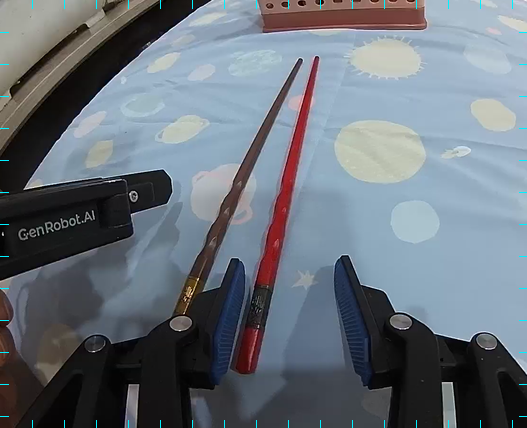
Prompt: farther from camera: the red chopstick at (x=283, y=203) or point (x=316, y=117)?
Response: point (x=316, y=117)

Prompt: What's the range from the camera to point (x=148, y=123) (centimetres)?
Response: 23.9

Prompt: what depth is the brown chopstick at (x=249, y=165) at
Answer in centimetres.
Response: 17.5

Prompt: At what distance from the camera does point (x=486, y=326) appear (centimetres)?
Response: 9.1

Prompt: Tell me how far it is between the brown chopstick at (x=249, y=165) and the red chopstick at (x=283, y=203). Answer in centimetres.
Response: 3.8

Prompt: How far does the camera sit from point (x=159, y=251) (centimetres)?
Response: 16.0

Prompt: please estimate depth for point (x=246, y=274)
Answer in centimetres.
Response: 13.8

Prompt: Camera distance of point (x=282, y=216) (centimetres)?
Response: 14.7

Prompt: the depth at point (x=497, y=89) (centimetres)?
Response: 15.5

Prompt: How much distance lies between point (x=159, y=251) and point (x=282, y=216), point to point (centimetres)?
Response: 7.2

